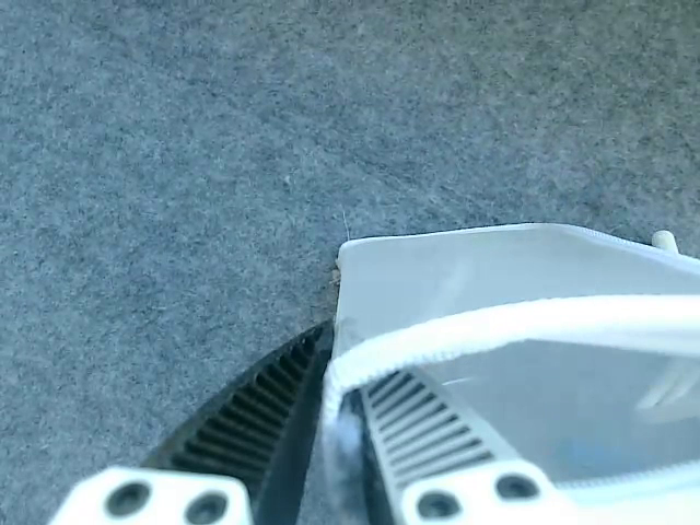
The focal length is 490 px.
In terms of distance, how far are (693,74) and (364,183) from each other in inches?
7.42

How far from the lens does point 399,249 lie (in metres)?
0.247

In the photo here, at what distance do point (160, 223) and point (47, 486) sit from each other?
0.441 feet

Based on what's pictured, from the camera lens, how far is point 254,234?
9.89 inches

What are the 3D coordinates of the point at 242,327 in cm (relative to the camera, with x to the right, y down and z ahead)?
(-5.4, 3.2, 24.4)

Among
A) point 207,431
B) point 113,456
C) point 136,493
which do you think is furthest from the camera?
point 113,456

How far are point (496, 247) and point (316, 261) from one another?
9.0cm

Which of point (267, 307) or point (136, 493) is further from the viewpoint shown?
point (267, 307)

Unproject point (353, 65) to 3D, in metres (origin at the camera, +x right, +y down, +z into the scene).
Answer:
(0.001, -0.107, 0.266)

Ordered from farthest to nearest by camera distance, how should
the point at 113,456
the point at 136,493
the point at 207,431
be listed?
the point at 113,456 → the point at 207,431 → the point at 136,493

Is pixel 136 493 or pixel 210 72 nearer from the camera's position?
pixel 136 493

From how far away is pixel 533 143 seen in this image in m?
0.259

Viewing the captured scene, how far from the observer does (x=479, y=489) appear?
75 millimetres

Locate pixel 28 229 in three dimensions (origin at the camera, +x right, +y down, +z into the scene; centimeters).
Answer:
(-16.3, -1.7, 25.1)

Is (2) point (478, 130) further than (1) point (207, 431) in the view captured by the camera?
Yes

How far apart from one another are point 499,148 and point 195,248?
0.542 feet

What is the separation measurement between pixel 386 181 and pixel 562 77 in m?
0.111

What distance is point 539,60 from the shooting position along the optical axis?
10.49 inches

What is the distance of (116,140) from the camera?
258mm

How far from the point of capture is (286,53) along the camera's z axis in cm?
26.7

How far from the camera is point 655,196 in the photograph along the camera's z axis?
0.838 ft

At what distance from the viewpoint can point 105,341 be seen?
0.795ft

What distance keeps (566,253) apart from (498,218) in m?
0.037
